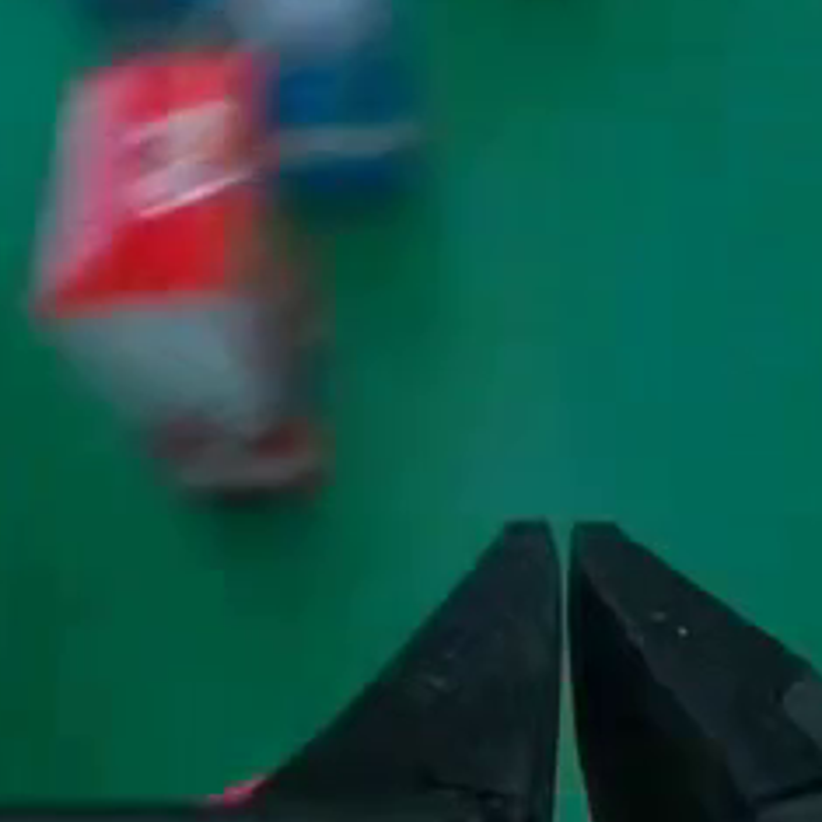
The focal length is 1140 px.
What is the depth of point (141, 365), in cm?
27.3
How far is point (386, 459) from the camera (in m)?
0.360
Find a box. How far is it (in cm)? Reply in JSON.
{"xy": [180, 313], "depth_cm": 25.5}
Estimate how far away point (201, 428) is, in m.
0.303
